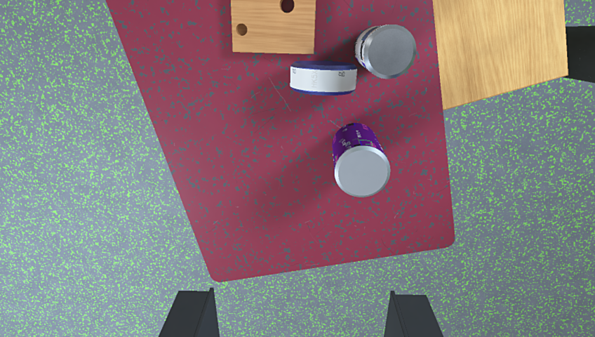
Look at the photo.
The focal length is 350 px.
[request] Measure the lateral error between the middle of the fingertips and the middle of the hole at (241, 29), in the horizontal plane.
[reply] Roughly 13.8 centimeters
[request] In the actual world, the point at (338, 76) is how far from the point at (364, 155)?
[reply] Roughly 10.0 centimeters
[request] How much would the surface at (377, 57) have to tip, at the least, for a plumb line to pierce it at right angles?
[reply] Roughly 0°
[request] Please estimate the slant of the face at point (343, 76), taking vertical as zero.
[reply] Roughly 55°
